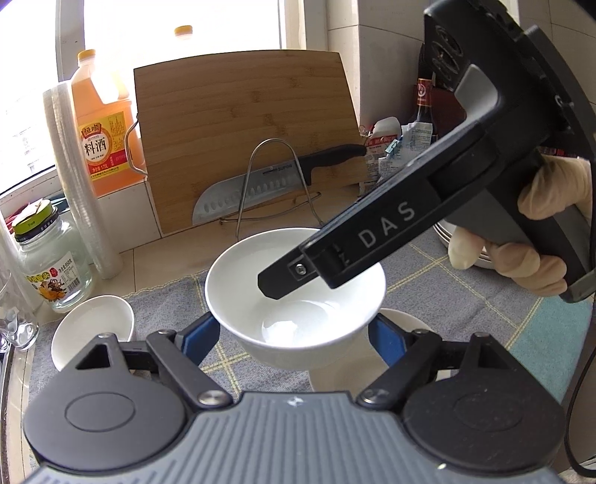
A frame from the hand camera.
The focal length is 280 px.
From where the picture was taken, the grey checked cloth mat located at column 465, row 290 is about 0.305 m away.
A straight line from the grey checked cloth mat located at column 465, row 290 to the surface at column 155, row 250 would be 0.463 m long.
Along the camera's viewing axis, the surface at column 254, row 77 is 0.360 m out.
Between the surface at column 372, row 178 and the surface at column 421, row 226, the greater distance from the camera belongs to the surface at column 372, row 178.
